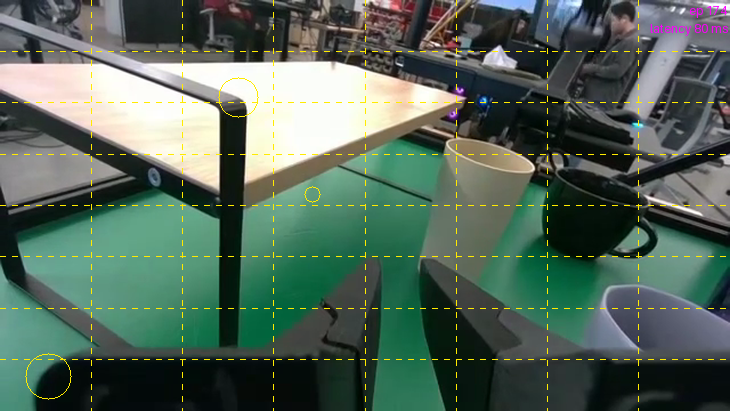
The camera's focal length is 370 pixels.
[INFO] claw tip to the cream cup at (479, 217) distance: 215mm
